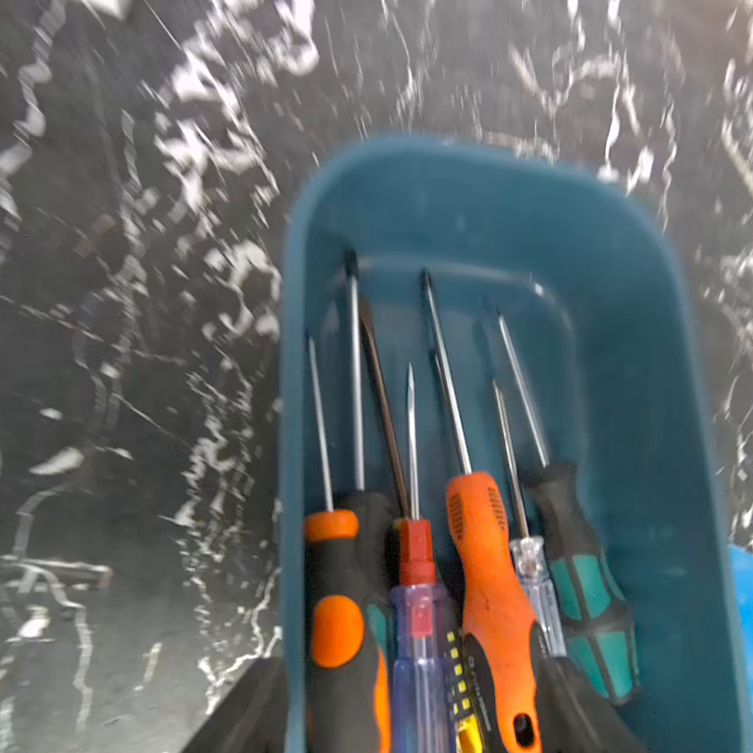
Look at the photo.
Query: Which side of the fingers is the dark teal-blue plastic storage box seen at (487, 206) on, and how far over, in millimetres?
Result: right: 30
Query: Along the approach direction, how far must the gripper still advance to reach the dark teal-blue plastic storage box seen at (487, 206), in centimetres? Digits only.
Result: 16.0
